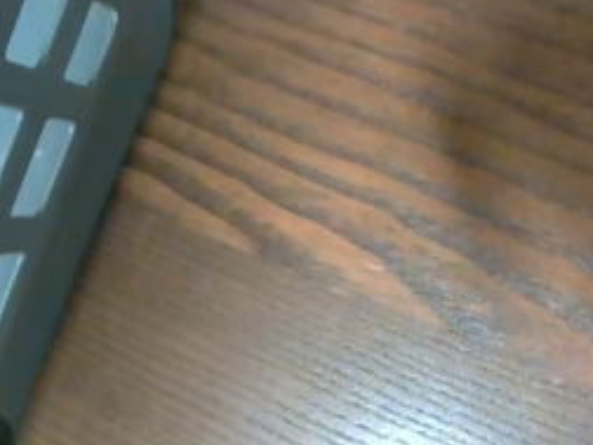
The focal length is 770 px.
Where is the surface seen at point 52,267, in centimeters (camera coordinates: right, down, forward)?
(-7.0, 1.3, 23.1)

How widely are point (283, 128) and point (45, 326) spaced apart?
94 mm

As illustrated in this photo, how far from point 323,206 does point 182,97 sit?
59mm

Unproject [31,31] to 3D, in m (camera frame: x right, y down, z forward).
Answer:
(-0.058, -0.042, 0.174)

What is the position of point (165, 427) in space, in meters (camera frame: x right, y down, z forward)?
(-0.039, 0.063, 0.243)

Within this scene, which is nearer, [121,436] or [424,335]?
[424,335]

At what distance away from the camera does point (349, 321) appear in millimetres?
223

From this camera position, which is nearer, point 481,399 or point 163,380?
point 481,399

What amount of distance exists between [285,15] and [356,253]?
0.252 feet

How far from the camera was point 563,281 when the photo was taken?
20.2 cm

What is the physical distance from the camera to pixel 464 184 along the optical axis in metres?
0.213

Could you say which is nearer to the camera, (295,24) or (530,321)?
(530,321)

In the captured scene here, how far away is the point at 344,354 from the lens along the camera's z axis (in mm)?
223

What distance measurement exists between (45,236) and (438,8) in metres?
0.128

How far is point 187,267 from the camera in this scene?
0.243m

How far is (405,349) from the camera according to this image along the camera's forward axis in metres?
0.217

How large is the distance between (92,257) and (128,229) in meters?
0.015

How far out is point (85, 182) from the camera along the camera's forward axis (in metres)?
0.228

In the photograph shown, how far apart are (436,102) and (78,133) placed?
99mm

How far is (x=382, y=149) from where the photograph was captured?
0.222 meters

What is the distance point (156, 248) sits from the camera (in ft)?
0.812
